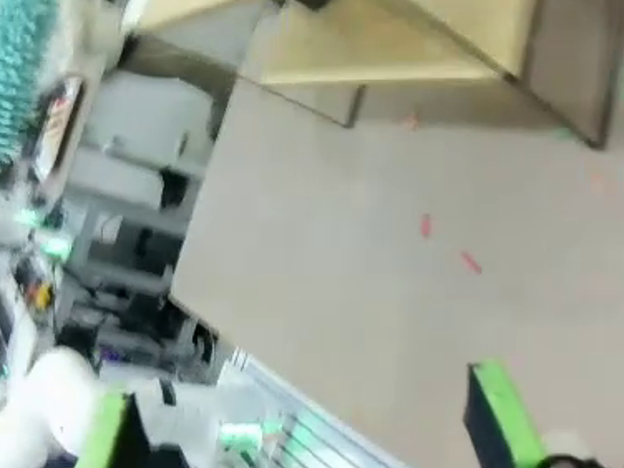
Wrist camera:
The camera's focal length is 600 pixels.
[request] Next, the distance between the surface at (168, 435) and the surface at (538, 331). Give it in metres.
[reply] About 0.669 metres.
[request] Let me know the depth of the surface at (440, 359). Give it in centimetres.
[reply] It's about 62.6 centimetres away.
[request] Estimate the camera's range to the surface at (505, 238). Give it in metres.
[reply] About 0.599 metres from the camera.
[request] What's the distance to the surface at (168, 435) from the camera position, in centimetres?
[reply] About 95.8 centimetres from the camera.
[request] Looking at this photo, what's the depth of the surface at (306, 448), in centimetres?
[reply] Somewhere near 94.8 centimetres.
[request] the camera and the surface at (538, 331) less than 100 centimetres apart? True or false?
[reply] true
